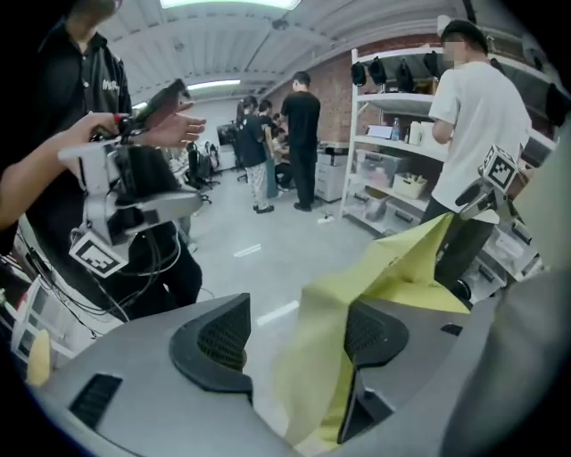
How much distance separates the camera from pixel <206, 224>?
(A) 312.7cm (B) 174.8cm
B
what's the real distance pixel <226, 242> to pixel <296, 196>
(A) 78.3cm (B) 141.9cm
B
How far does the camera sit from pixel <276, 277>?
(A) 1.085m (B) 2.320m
A
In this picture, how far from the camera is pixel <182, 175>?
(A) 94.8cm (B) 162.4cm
B
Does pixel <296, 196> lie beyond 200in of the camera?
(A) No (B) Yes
A
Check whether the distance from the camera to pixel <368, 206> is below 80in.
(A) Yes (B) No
A
